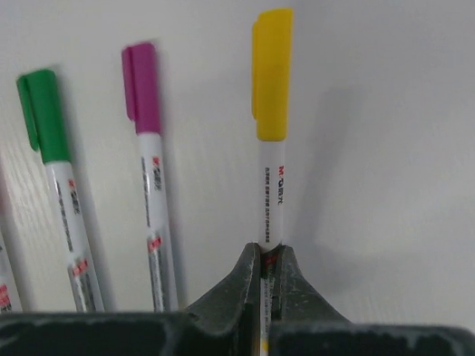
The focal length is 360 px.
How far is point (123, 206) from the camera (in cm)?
16.2
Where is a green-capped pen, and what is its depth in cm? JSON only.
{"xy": [40, 114], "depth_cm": 15.0}
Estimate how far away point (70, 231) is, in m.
0.153
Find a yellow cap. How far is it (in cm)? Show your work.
Position in the image: (271, 72)
Opposite edges: (266, 140), (273, 10)
Size in the image = sqrt((273 - 266)**2 + (140 - 10)**2) = 130 px
Real size ~ 4.0 cm
Distance from the camera = focal length * real size / size in the image = 360 * 4.0 / 130 = 11.1 cm
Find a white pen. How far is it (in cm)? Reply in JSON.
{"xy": [270, 195], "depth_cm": 12.8}
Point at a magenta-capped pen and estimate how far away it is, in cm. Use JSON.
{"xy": [145, 82], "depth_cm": 15.5}
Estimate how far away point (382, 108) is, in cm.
17.8
